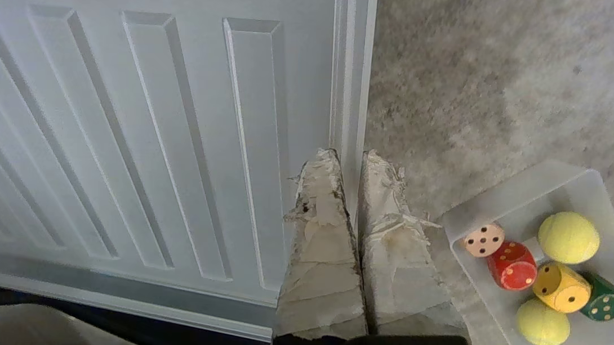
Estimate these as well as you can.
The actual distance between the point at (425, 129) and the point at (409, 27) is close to 121 millimeters.
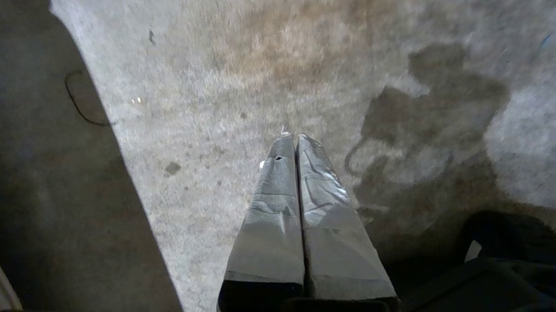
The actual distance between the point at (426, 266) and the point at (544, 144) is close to 246 millimeters.
